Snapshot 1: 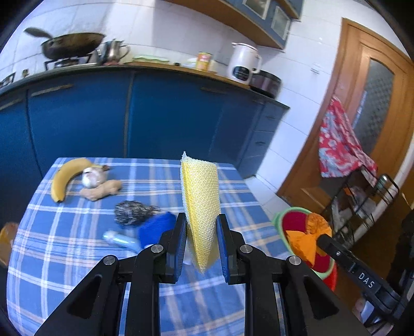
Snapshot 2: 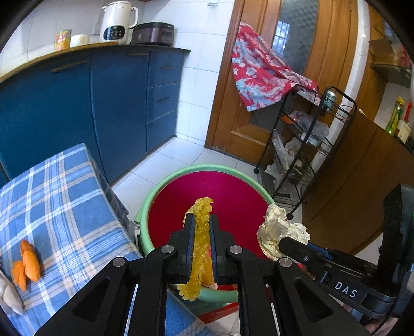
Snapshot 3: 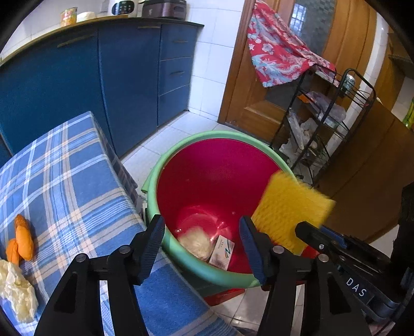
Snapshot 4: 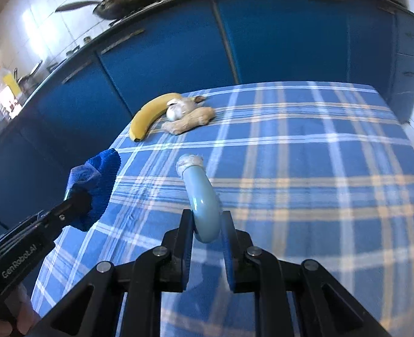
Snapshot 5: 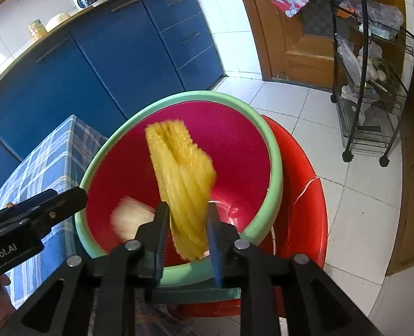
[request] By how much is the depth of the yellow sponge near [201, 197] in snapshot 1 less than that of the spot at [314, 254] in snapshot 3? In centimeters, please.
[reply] 9.3 cm
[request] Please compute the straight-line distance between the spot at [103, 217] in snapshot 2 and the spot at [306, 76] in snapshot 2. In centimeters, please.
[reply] 118.5 cm
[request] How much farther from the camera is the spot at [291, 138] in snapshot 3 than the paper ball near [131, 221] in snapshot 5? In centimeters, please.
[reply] 52.5 cm
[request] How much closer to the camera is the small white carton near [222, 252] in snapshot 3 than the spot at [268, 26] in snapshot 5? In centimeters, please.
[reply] 46.5 cm
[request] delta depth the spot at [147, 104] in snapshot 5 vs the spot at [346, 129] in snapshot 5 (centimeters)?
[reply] 23.7 cm
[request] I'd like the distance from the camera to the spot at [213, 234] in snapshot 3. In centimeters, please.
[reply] 41.2 cm
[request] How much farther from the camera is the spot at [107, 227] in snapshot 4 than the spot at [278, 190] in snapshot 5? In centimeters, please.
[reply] 5.8 cm
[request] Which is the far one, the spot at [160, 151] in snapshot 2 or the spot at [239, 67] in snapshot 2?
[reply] the spot at [160, 151] in snapshot 2
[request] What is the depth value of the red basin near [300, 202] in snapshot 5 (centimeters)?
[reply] 19.3 cm
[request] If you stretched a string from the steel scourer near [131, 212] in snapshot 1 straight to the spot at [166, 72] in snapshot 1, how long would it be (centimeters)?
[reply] 50.1 cm
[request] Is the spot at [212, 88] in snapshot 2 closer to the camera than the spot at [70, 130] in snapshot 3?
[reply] no
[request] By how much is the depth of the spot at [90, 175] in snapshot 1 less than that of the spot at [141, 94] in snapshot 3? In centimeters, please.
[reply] 47.6 cm
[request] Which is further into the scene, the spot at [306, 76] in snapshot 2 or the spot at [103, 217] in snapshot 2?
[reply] the spot at [306, 76] in snapshot 2
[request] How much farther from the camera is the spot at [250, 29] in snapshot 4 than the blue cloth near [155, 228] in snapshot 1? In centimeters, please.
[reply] 22.7 cm
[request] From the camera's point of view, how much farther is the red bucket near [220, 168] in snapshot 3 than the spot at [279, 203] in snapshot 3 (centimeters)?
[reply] 16.3 cm
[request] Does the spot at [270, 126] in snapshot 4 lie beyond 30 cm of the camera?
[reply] no
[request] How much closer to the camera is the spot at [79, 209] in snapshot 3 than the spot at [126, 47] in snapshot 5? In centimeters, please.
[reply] 55.1 cm
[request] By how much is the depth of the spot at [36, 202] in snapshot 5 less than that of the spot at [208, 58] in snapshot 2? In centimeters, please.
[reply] 77.1 cm
